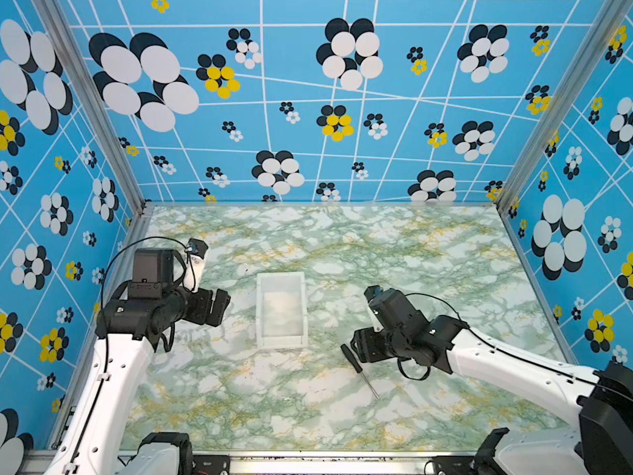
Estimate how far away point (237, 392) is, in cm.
86.0
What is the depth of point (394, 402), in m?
0.84
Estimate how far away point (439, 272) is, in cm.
105.7
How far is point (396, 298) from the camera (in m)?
0.66
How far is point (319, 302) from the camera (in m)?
1.00
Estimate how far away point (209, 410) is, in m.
0.83
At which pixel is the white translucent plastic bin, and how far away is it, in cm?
(282, 312), 98.2 cm
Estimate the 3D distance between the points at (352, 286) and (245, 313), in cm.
29.6
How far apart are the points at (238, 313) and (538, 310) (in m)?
0.77
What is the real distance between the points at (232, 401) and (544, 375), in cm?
61.6
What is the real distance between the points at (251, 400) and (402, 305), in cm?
41.8
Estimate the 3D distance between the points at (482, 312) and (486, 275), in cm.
12.2
